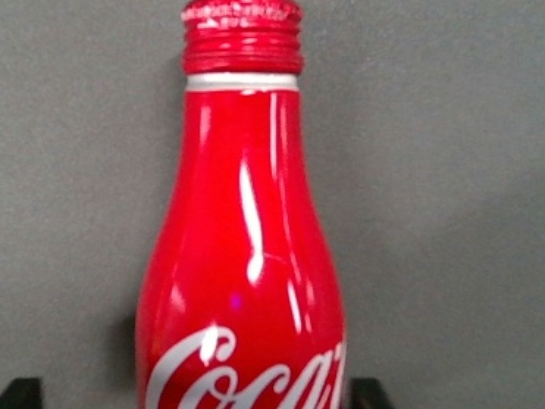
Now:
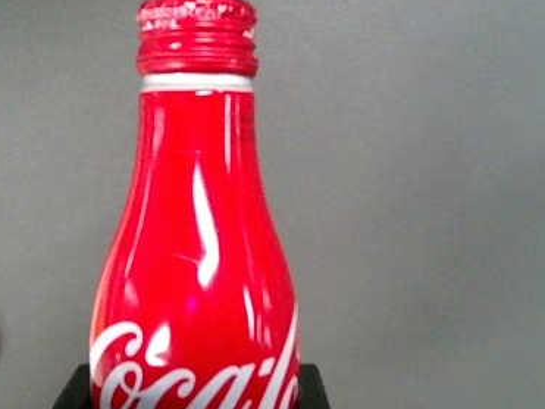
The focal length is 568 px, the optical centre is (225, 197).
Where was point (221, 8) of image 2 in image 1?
moved
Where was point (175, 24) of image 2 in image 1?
moved
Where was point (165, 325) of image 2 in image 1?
moved
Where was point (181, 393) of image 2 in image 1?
moved
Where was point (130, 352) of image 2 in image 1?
moved
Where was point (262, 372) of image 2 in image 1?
moved
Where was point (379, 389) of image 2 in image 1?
out of view
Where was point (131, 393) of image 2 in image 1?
moved
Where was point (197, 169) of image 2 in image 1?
moved
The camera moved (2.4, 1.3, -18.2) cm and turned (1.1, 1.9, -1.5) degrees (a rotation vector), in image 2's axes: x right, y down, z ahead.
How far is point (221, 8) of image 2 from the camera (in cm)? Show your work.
Match in image 1: it moved, so can't triangulate
Estimated depth: about 12.1 cm
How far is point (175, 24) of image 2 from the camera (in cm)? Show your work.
Match in image 1: it moved, so can't triangulate
Estimated depth: about 12.0 cm
